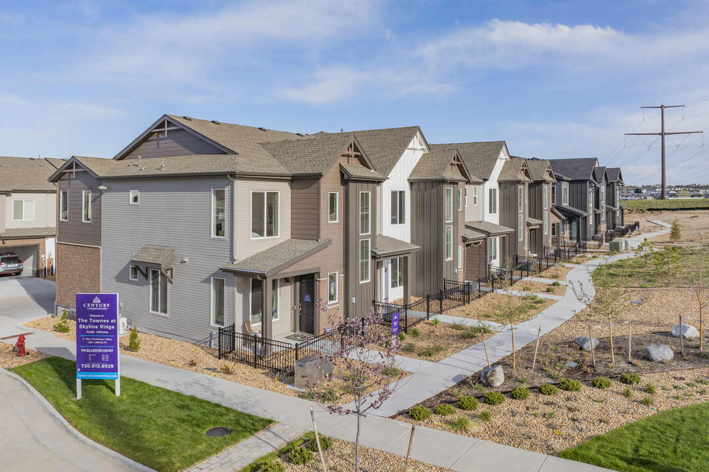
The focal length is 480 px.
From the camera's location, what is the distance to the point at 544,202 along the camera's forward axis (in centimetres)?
4212

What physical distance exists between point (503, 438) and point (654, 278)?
24151 millimetres

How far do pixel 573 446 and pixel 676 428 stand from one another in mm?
2594

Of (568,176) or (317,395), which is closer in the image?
(317,395)

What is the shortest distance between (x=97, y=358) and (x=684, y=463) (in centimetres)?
1422

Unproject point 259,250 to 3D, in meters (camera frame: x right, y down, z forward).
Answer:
(-3.63, 0.57, 18.48)

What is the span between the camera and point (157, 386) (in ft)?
46.8

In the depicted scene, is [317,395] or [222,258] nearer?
[317,395]

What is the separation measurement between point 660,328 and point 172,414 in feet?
58.5

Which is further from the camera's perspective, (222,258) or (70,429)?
(222,258)

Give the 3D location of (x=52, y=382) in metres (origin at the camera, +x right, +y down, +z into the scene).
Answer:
(-9.25, 4.49, 14.78)

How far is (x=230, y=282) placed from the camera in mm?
17609

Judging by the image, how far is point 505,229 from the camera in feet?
114

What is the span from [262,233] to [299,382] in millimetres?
6682

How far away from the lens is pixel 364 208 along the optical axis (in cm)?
2150

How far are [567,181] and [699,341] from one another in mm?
40412

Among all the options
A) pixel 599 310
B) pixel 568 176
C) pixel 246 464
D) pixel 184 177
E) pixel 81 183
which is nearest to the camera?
pixel 246 464

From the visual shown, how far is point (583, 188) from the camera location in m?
54.5

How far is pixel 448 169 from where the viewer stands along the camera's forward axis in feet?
89.5

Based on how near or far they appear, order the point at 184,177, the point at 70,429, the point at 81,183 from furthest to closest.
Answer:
the point at 81,183 > the point at 184,177 > the point at 70,429

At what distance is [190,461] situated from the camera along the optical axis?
32.7ft

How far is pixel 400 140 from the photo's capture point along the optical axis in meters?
26.6

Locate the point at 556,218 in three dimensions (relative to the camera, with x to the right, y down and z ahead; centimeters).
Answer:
(1954, -168, 4678)
